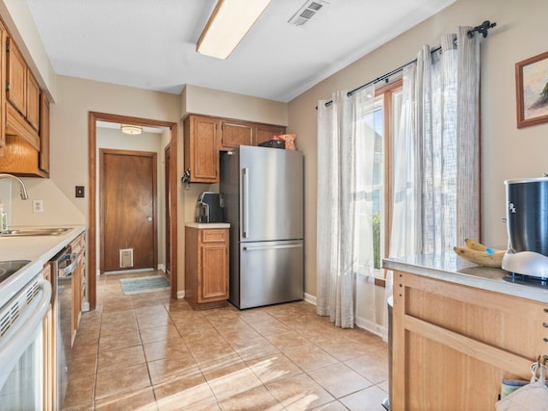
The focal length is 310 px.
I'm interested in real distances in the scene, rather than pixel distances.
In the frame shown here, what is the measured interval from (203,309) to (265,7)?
2.79m

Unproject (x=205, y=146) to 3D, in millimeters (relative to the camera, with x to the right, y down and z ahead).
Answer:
(-796, -681, 3518)

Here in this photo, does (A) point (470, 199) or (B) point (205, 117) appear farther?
(B) point (205, 117)

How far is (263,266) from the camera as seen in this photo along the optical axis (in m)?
3.35

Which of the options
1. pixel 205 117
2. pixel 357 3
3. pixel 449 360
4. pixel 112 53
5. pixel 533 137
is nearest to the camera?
pixel 449 360

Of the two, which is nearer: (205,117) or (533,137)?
(533,137)

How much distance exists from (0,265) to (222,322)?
2112 millimetres

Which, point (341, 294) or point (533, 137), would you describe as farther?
point (341, 294)

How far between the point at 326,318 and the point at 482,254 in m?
2.11

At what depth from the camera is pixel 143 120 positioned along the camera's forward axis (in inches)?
136

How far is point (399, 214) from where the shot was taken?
2359 millimetres

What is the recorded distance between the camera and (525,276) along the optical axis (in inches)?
38.5

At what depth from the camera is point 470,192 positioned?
1853mm

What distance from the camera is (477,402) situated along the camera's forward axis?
1.00m

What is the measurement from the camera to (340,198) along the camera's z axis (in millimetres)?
2882

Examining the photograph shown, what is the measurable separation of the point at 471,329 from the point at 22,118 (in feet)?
9.43

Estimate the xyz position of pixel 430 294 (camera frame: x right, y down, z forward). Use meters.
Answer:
(0.57, 0.33, 1.14)

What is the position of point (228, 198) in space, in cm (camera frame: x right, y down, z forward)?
(-52, -8, 348)

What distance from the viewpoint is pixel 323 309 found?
3.08 m

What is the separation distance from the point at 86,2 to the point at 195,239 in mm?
2164

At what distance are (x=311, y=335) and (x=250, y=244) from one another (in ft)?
3.63

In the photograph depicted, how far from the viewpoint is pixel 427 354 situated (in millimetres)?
1147

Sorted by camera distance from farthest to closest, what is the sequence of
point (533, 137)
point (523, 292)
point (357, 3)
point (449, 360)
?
point (357, 3) > point (533, 137) > point (449, 360) > point (523, 292)
